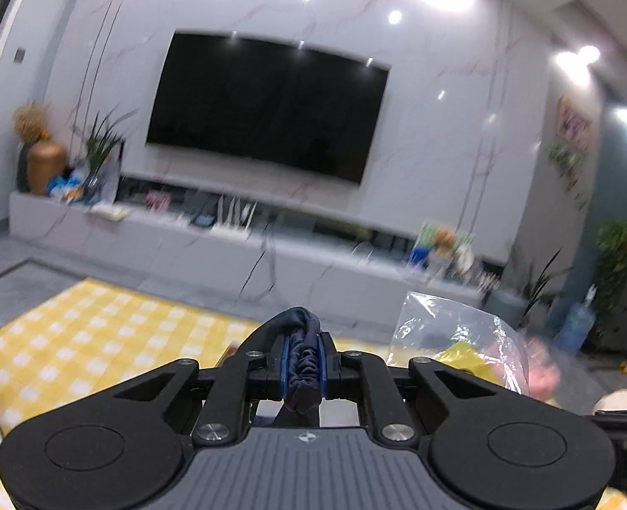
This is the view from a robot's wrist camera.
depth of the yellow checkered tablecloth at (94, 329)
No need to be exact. 0.4 metres.
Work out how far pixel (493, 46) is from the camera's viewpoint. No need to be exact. 1.4 metres.
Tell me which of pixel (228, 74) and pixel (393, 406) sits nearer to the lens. Pixel (393, 406).
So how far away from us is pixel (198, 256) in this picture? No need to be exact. 1.4 metres.
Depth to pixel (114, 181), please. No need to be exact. 1.5 metres.
